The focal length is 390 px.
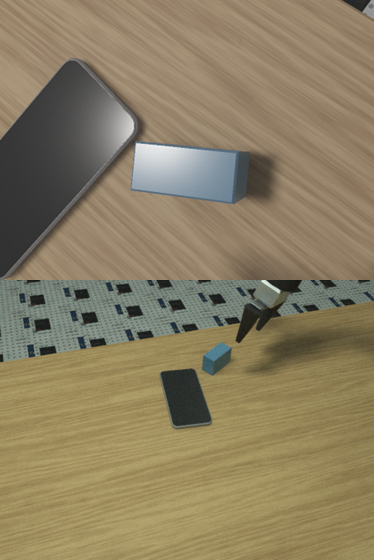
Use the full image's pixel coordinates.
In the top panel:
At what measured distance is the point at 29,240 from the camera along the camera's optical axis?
272 millimetres

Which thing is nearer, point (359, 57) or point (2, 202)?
point (359, 57)

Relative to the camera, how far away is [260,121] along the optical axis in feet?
0.772

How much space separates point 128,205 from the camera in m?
0.260

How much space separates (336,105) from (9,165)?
0.220 m

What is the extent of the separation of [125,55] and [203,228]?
0.409ft

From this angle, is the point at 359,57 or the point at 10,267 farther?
the point at 10,267

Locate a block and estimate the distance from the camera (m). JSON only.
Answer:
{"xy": [189, 172], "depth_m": 0.207}

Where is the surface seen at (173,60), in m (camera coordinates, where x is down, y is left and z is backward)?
(-0.052, 0.009, -0.254)

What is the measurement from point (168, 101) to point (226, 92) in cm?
3.8

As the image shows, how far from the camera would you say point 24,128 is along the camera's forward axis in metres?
0.276

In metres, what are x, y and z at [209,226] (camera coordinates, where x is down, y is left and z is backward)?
(0.053, -0.015, -0.243)

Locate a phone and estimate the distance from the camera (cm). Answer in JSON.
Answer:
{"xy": [43, 167], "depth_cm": 27.1}

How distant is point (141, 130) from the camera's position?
0.259m

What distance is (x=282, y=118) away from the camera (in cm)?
23.2

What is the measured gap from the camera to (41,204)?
270 millimetres

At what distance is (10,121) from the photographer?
0.290 m

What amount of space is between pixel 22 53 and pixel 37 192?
3.99 inches
